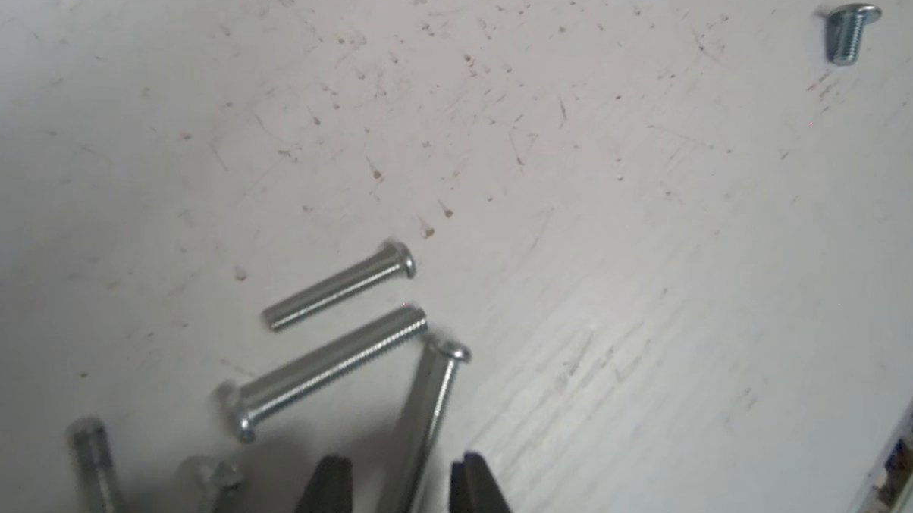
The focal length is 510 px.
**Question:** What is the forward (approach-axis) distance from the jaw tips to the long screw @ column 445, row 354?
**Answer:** Roughly 0.9 in.

